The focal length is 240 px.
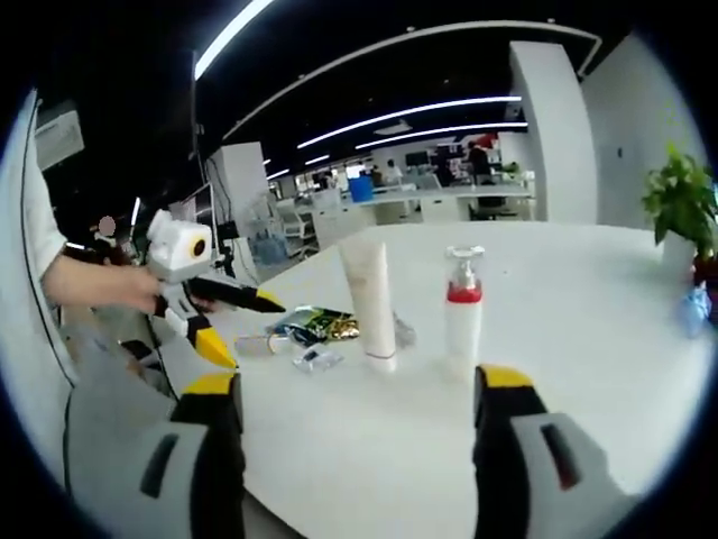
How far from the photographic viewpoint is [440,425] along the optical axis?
0.201 meters

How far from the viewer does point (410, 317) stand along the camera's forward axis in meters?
0.415

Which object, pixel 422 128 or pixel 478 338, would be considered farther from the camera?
pixel 422 128

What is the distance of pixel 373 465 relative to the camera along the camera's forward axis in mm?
171

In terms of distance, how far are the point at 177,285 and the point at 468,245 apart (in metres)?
0.767

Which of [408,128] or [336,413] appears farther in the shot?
[408,128]

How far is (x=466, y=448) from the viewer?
0.163 meters

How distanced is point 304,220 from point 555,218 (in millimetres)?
3401

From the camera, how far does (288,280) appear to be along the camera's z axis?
73.6cm

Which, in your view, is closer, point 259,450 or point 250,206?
point 259,450

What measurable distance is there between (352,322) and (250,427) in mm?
262

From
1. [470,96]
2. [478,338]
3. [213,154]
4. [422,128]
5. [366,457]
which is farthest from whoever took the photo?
[422,128]

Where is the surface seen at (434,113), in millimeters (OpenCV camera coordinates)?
(1829, -3632, 4461)

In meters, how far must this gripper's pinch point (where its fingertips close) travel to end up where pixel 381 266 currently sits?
0.133

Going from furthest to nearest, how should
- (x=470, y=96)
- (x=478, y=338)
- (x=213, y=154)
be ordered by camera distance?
(x=213, y=154)
(x=470, y=96)
(x=478, y=338)

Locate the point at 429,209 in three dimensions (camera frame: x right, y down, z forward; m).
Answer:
(0.751, -0.610, 2.325)

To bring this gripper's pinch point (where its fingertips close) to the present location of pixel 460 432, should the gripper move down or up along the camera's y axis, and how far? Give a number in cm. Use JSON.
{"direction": "down", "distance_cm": 11.8}

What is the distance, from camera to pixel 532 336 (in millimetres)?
277

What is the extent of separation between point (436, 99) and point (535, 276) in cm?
471.8

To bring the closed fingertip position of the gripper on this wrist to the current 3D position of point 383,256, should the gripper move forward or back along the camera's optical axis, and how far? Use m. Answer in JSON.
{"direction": "forward", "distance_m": 0.116}

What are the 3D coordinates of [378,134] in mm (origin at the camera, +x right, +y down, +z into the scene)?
(526, -3284, 5097)

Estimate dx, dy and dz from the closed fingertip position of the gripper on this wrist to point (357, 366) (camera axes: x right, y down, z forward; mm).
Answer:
(-11, 89, 195)

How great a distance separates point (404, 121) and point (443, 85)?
188.8cm

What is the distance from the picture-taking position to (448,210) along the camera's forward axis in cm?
222.4

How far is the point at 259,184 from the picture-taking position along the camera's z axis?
14.717 feet

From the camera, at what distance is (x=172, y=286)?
0.206 meters
